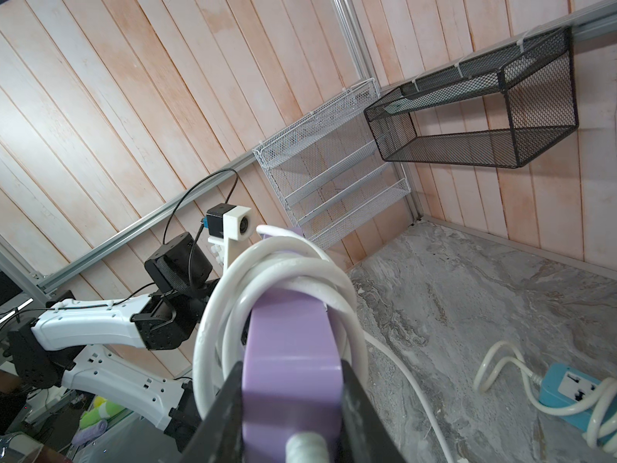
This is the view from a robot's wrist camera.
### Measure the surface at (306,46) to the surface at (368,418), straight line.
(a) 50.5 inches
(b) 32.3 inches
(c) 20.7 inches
(b) 32.3 inches

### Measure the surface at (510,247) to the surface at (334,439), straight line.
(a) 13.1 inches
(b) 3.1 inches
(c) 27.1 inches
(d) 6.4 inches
(c) 27.1 inches

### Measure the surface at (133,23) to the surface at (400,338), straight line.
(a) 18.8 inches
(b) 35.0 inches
(b) 35.0 inches

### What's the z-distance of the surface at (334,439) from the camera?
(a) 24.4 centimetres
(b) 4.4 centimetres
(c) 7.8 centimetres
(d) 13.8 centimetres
(c) 7.8 centimetres

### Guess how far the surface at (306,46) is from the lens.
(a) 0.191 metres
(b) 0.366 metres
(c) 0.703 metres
(c) 0.703 metres

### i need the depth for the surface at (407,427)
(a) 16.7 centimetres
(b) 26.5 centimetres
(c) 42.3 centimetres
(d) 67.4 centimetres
(c) 42.3 centimetres

